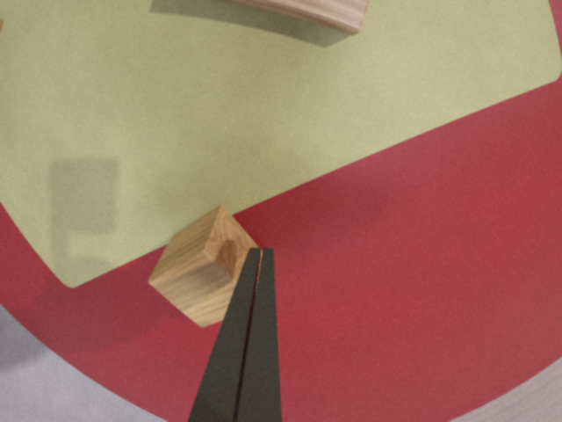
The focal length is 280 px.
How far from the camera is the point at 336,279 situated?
17.1cm

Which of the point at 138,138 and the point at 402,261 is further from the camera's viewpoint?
the point at 402,261

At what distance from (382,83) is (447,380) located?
0.356m

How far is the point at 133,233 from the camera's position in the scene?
0.514 ft

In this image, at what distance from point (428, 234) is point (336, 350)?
0.128 metres

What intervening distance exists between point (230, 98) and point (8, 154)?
0.566ft

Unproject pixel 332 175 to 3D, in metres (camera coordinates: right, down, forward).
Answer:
(0.026, -0.018, 0.136)

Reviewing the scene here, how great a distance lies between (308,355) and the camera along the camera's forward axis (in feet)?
0.715

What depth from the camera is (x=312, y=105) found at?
11.9 centimetres

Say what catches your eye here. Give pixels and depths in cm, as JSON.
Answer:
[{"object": "block", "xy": [203, 266], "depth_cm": 11.5}]

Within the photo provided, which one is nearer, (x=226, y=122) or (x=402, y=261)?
(x=226, y=122)

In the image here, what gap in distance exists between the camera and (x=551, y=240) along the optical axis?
0.512 feet

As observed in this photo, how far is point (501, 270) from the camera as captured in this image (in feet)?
0.558

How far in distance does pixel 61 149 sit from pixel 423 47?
0.203m

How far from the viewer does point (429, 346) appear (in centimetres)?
21.8

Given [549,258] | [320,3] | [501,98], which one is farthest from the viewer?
[549,258]

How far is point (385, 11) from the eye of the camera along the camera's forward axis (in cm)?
9.5

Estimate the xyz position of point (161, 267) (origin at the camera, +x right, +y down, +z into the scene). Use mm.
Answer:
(-59, 28, 126)
